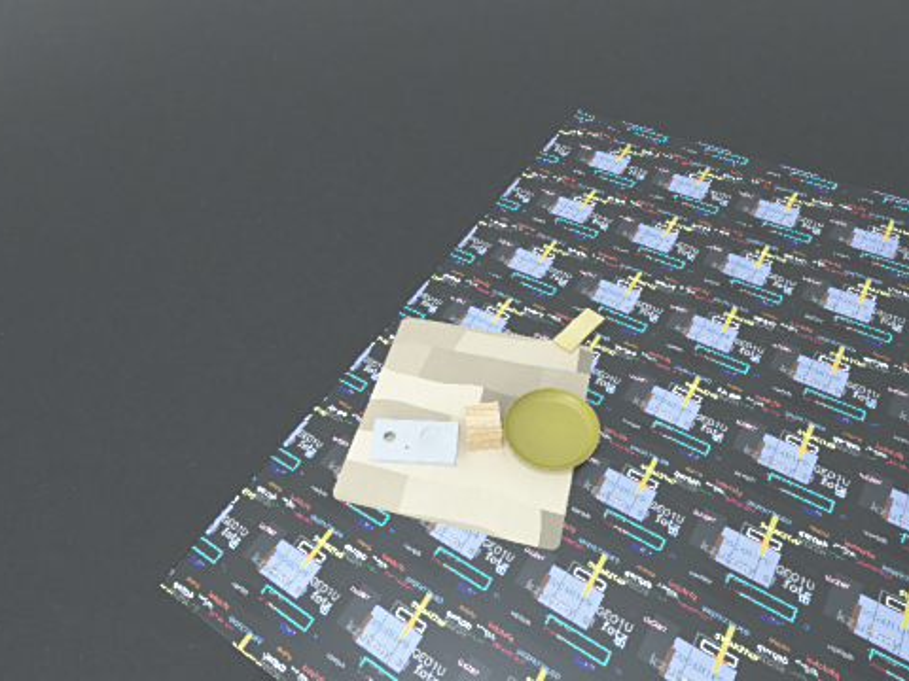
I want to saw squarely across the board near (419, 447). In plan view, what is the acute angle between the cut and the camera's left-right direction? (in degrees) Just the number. 81
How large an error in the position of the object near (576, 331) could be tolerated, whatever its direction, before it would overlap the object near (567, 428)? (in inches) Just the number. 3.2
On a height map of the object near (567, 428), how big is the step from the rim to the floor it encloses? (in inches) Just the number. 0.6
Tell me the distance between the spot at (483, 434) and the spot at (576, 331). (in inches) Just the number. 9.9
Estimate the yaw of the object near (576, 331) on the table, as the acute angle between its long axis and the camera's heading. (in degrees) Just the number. 47
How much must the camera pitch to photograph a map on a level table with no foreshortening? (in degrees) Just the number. 39
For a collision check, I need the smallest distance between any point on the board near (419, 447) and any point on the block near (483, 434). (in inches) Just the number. 0.4
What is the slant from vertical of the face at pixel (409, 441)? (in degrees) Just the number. 90
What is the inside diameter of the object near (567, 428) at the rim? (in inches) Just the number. 5.1
